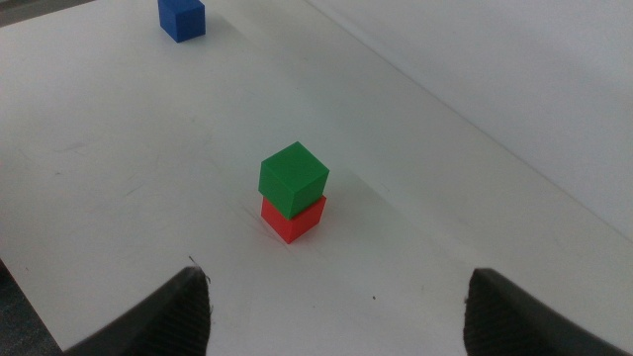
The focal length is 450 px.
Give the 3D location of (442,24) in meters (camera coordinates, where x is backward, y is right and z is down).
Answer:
(-0.667, 0.197, -0.232)

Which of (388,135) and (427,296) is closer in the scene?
(427,296)

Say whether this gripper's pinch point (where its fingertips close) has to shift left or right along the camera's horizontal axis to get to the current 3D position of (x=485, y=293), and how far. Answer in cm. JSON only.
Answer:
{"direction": "right", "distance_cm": 3.5}

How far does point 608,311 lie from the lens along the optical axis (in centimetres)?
53.0

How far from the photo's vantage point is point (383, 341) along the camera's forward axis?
45.9 centimetres

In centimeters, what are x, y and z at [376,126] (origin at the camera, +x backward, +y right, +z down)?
(-65.9, 9.8, -8.0)

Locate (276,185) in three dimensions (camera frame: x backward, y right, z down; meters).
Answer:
(-0.455, -0.034, 0.005)

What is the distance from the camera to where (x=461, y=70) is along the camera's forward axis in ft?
2.231

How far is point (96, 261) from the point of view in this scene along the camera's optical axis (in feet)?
1.502

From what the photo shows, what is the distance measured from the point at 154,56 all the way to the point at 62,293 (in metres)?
0.372

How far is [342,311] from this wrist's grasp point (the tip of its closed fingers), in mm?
369

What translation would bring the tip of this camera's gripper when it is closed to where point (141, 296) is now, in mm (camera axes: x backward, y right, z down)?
(-325, -174, 83)

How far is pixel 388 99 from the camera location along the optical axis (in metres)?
0.702

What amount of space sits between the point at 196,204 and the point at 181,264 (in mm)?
79

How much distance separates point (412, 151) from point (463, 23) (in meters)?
0.198

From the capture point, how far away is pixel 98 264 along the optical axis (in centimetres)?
45.7

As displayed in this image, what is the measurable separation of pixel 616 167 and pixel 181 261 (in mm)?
555

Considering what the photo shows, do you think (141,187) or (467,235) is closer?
(141,187)

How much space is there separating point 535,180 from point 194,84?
51.0 cm

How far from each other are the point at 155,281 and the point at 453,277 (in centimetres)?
33.0

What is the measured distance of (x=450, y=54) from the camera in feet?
2.236

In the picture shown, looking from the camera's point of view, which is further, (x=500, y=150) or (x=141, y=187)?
(x=500, y=150)

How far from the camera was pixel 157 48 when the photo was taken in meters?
0.677

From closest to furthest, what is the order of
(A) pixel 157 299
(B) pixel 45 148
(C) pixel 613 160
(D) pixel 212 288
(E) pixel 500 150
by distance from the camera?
1. (A) pixel 157 299
2. (D) pixel 212 288
3. (B) pixel 45 148
4. (C) pixel 613 160
5. (E) pixel 500 150

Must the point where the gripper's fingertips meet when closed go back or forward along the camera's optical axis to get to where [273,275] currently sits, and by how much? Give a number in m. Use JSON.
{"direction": "forward", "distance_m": 0.364}

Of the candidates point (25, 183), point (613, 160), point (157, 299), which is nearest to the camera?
point (157, 299)

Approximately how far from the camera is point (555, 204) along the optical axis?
626 mm
